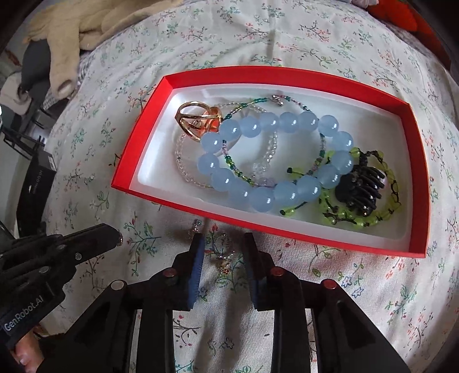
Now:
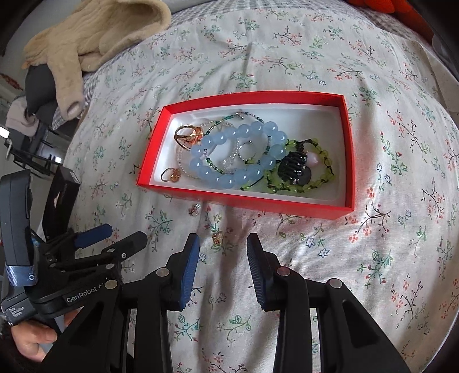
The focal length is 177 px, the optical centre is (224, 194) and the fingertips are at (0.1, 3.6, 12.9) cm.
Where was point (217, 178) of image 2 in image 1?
[244, 191]
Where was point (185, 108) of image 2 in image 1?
[194, 81]
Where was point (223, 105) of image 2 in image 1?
[252, 82]
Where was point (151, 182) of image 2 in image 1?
[133, 181]
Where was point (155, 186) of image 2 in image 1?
[138, 188]
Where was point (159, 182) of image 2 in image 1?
[146, 183]
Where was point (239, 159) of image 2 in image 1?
[276, 164]
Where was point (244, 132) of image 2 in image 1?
[289, 125]
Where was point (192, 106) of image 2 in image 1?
[205, 78]
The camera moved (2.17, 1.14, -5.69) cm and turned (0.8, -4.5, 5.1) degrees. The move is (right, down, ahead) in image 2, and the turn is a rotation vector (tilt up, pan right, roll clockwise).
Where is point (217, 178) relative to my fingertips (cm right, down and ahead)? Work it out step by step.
In image 1: (244, 191)
Lens distortion: small
With the camera's turn undone = (244, 191) rotated by (-0.8, 4.5, -5.1) degrees = (258, 191)
Parallax in x = 258 − 217 = 41 px
Pixels from centre = 258 − 224 = 34 px
Depth = (focal length × move right − pixels from centre × move ahead) ÷ parallax = (177 × 2.17 − 34 × (-5.69)) ÷ 41 = (384.09 − (-193.46)) ÷ 41 = 577.55 ÷ 41 = 14.1 cm
Right of the camera = (x − centre x) × depth ÷ focal length = (217 − 224) × 14.1 ÷ 177 = -0.6 cm
Down from the camera = (y − centre y) × depth ÷ focal length = (178 − 194) × 14.1 ÷ 177 = -1.3 cm
Offset = (right, down, depth) − fingertips = (-0.6, -1.3, 14.1) − (0.1, 3.6, 12.9) = (-0.7, -4.9, 1.2) cm
Between the fingers? no
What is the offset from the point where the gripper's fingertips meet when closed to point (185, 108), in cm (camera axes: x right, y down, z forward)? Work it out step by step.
In image 1: (194, 81)
Lens distortion: too large to triangulate
Estimated depth ≈ 17.1 cm
Right of the camera ≈ -4.2 cm
Down from the camera ≈ -9.2 cm
Offset = (right, down, depth) − fingertips = (-4.2, -9.2, 17.1) − (0.1, 3.6, 12.9) = (-4.3, -12.8, 4.2) cm
Between the fingers? no
